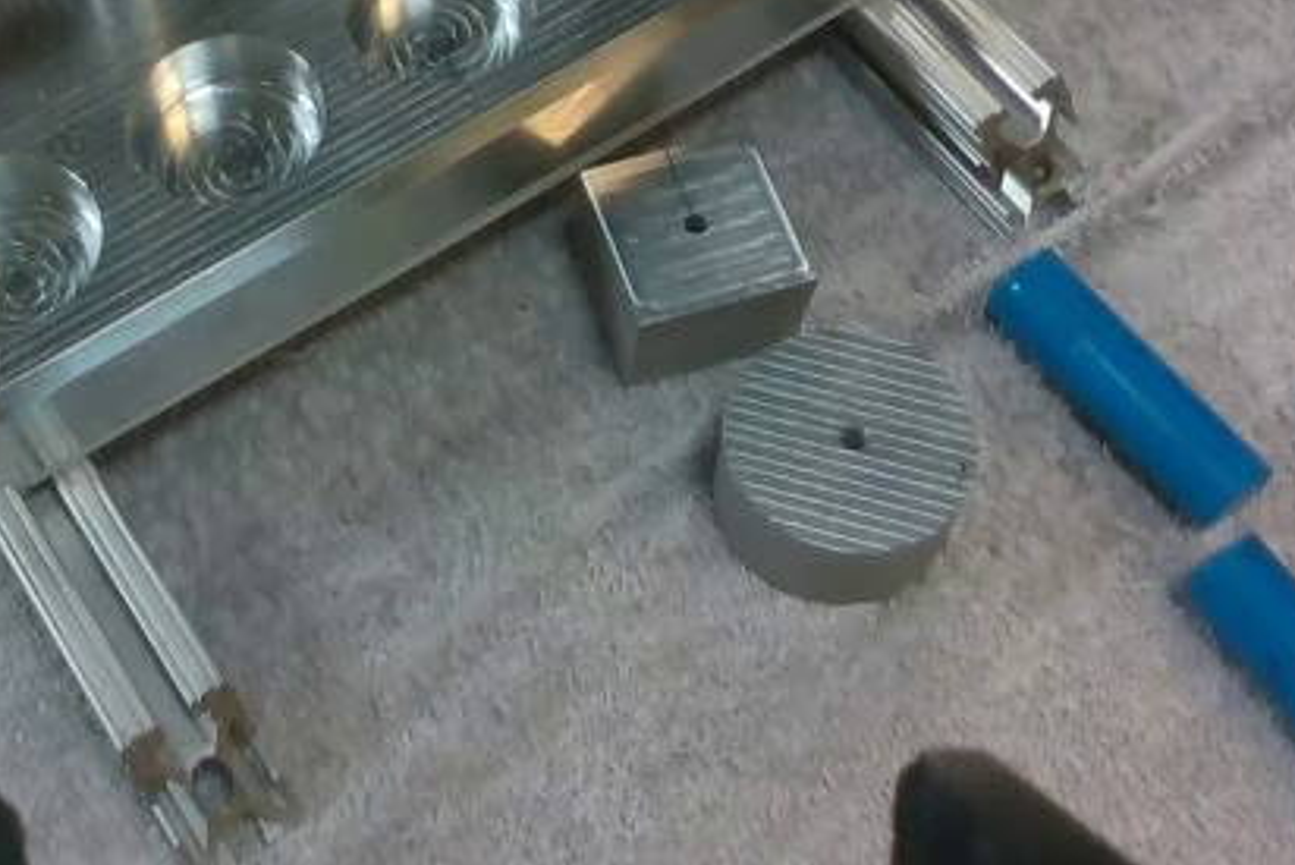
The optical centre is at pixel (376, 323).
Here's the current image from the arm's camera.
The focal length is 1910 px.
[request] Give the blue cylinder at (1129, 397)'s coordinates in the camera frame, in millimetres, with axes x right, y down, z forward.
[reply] (153, 15, 392)
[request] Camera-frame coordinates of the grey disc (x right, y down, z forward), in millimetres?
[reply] (93, 24, 377)
